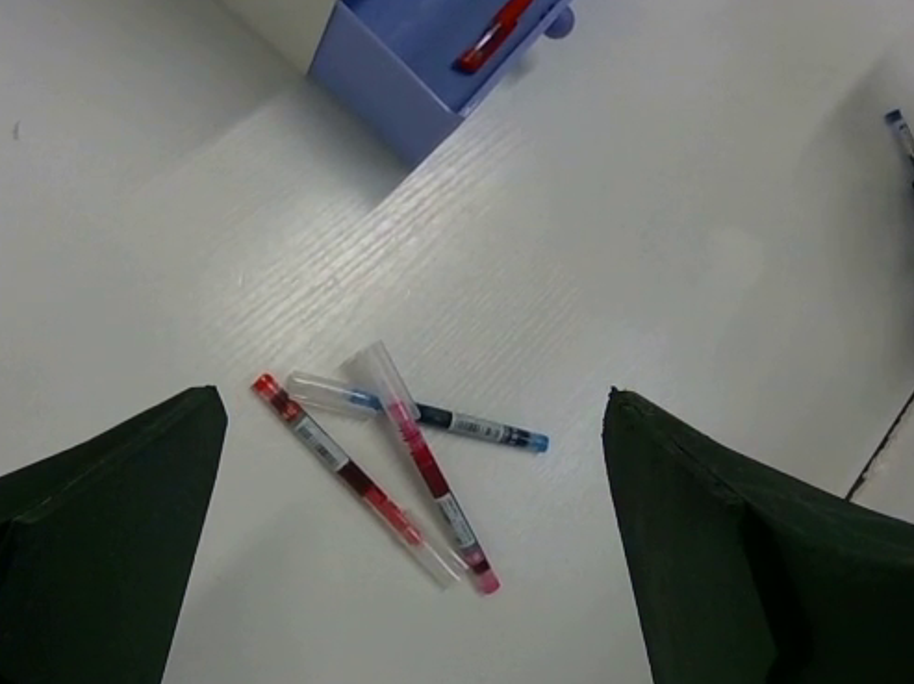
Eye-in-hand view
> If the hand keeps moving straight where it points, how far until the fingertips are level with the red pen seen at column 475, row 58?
~29.3 cm
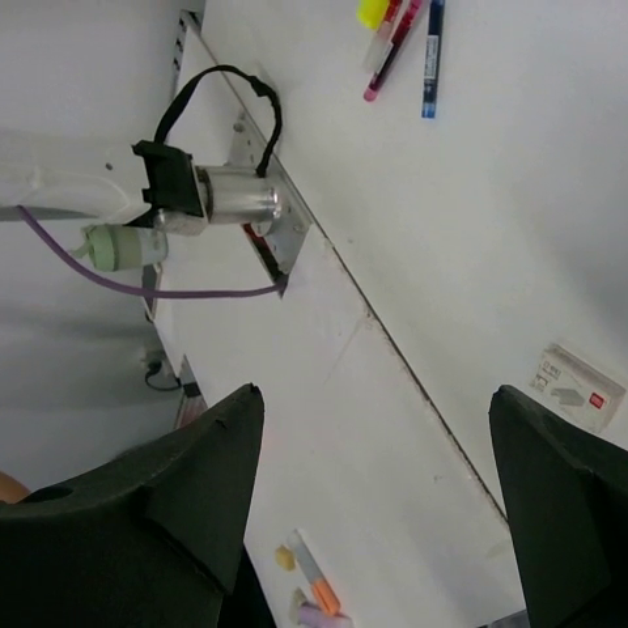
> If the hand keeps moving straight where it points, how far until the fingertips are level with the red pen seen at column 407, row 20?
~34.4 cm
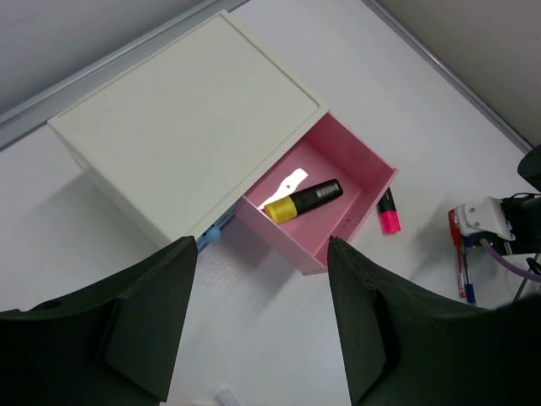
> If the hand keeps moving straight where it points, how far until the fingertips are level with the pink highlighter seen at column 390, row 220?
~23.3 cm
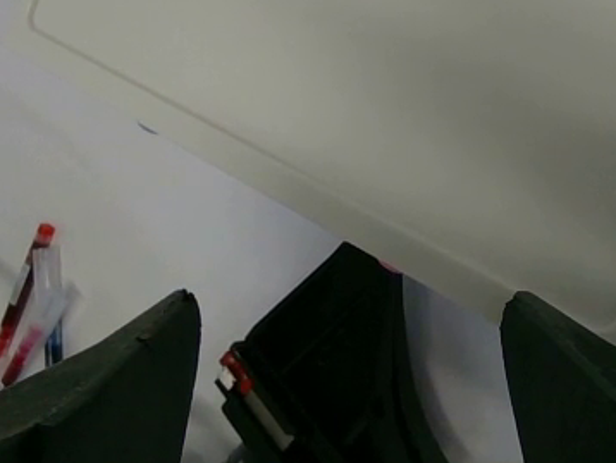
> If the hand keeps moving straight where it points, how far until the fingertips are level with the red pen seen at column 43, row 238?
~20.0 cm
